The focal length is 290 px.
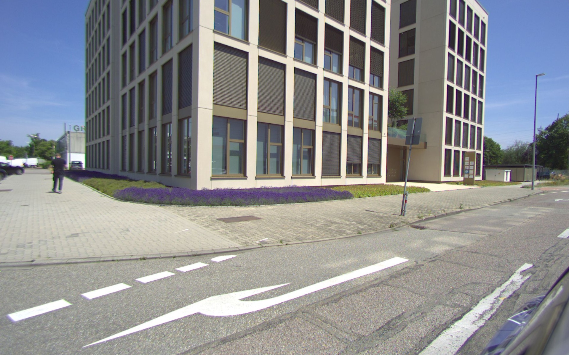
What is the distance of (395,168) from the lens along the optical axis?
111ft

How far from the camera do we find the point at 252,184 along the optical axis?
16.2m

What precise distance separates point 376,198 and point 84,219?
511 inches

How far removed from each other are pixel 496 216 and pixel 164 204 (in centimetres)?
1212

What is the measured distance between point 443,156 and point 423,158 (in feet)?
7.14

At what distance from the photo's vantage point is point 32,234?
6.42 meters

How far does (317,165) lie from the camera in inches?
768

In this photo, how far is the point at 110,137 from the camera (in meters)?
29.9

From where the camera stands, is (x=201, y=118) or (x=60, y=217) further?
(x=201, y=118)

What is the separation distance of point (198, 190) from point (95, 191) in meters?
5.82

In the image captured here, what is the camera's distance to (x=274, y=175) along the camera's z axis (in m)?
17.5

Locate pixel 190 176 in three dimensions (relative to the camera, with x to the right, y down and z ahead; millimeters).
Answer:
(-4492, 126, 14679)

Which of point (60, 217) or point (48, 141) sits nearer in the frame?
point (60, 217)

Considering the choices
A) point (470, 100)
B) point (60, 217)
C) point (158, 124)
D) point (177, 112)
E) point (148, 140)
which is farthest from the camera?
point (470, 100)

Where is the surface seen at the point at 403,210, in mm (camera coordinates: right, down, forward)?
(4438, 1273, 10631)

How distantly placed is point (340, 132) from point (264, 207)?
467 inches

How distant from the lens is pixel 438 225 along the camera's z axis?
9.26 m

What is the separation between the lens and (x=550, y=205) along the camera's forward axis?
14255 millimetres

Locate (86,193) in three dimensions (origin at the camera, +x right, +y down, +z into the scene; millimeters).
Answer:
(-9158, 879, 13886)

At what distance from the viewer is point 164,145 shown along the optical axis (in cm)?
1849

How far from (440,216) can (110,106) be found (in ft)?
101

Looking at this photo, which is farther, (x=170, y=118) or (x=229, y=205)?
(x=170, y=118)

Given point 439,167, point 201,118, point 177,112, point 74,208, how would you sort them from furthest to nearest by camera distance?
point 439,167, point 177,112, point 201,118, point 74,208
